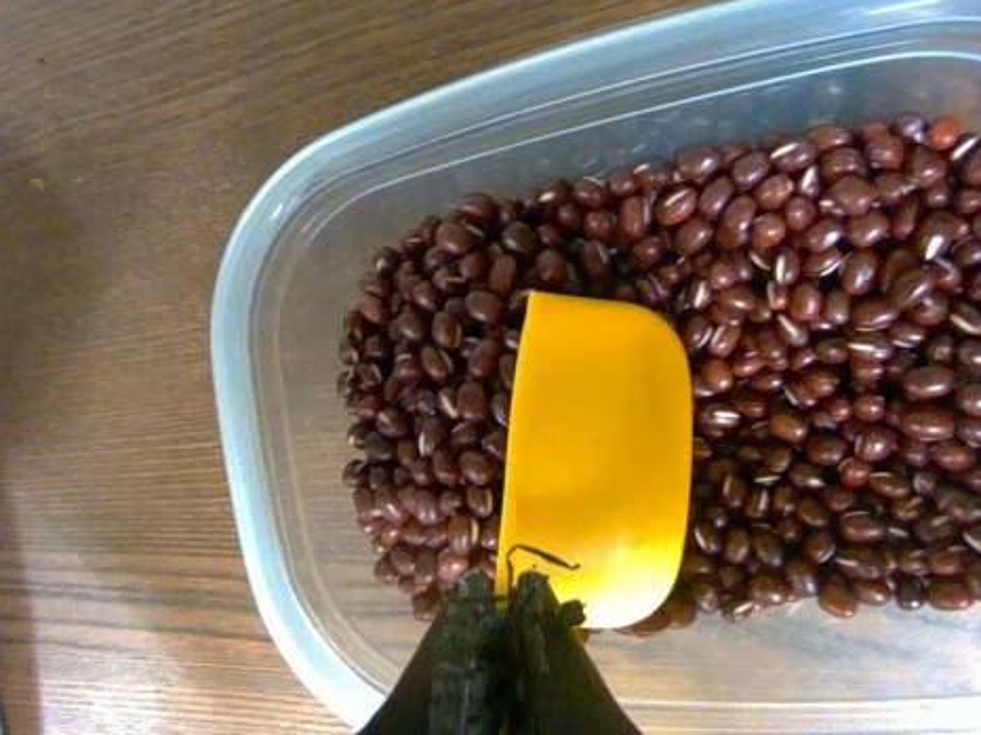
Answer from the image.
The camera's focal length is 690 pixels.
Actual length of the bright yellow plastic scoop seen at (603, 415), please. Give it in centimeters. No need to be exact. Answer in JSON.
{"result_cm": 5}

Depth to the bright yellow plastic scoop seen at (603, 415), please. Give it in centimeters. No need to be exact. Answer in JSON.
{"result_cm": 11}

